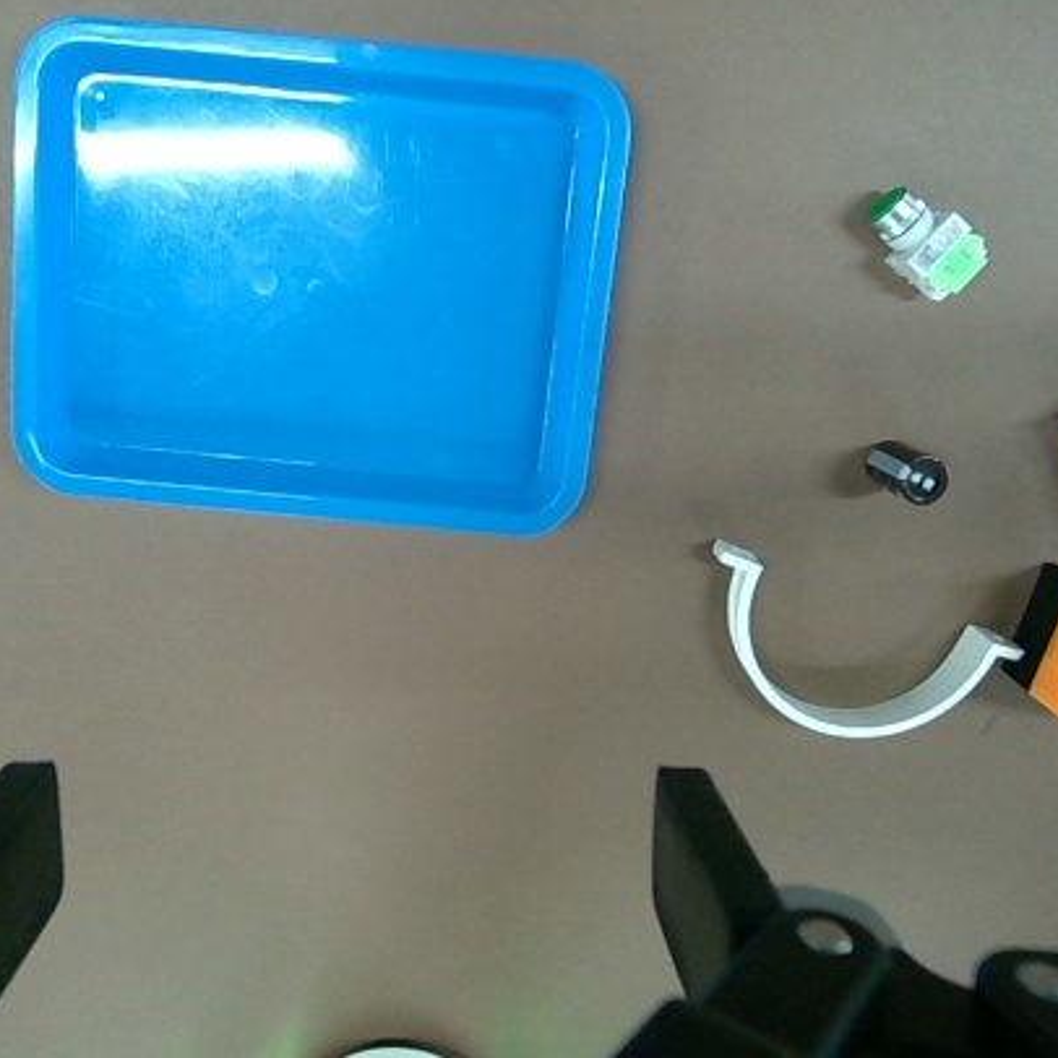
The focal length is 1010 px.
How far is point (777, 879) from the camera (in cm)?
67.1
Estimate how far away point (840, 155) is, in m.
0.57
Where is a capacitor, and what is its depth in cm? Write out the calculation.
Pixel: (895, 465)
Edge pixels: (868, 452), (945, 491)
Size in the image = sqrt((945 - 868)^2 + (491 - 452)^2) = 86 px
Real size ≈ 4.8 cm
Depth = focal length * real size / size in the image = 1010 * 4.8 / 86 = 56.4 cm
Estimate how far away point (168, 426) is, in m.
0.61
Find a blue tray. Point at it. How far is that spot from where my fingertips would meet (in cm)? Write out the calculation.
Where the fingertips would meet: pixel (356, 825), depth ≈ 16.4 cm
Blue tray: pixel (316, 261), depth ≈ 58.6 cm
Ahead = object depth - fingertip depth = 58.6 - 16.4 = 42.2 cm
Right of the fingertips ≈ -5.0 cm
Down from the fingertips ≈ -16.8 cm
Straight-line distance = sqrt(ahead^2 + right^2 + down^2) = sqrt(42.2^2 + (-5.0)^2 + (-16.8)^2) = 45.7 cm
